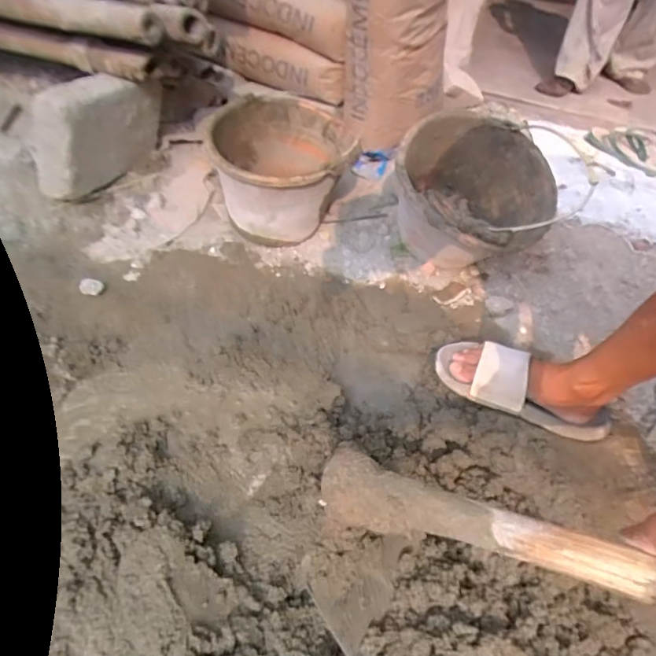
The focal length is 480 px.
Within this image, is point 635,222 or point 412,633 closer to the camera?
point 412,633

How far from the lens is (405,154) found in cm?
85.0

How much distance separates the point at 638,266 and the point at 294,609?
92.0 centimetres

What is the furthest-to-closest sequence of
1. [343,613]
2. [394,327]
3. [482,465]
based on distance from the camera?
[394,327]
[482,465]
[343,613]

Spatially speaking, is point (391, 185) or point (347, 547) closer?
point (347, 547)

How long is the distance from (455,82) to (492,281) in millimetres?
802

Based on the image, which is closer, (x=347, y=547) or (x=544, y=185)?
(x=347, y=547)

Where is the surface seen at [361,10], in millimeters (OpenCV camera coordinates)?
(69, -657, 997)

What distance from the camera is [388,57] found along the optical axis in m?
1.055

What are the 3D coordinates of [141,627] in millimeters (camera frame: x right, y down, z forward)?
(-198, 318, 511)

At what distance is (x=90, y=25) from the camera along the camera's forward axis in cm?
91.2

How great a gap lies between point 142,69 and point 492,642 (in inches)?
45.84

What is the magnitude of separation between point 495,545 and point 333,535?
0.162 metres

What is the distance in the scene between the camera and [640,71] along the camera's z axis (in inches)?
69.37

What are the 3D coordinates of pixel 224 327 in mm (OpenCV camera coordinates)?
(-180, -1, 837)

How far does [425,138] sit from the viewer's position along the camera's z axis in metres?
0.872

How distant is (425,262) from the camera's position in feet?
3.149

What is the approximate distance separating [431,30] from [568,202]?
19.71 inches

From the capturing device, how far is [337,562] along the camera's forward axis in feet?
1.535

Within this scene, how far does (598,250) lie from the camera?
3.320ft

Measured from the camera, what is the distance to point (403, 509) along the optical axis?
42.9cm

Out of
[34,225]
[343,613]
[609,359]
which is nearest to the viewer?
[343,613]

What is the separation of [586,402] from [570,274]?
1.220 ft
